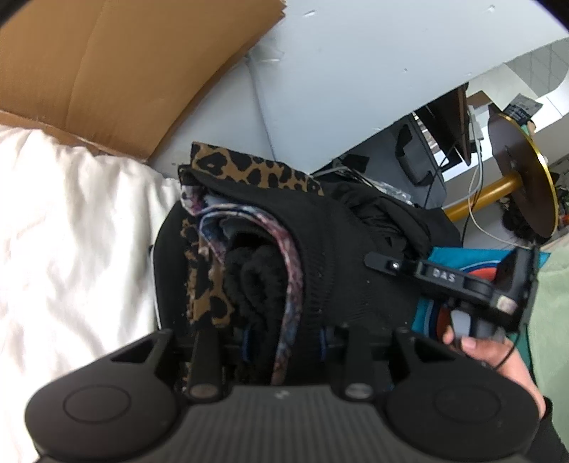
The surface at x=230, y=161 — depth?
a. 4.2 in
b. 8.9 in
b. 8.9 in
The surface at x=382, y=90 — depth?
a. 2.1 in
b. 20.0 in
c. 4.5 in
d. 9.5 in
d. 9.5 in
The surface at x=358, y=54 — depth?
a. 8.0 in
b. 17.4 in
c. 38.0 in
a. 8.0 in
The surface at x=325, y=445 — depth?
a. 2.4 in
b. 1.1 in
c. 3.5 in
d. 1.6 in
d. 1.6 in
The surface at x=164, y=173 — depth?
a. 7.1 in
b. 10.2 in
b. 10.2 in
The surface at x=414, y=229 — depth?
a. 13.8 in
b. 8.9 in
a. 13.8 in
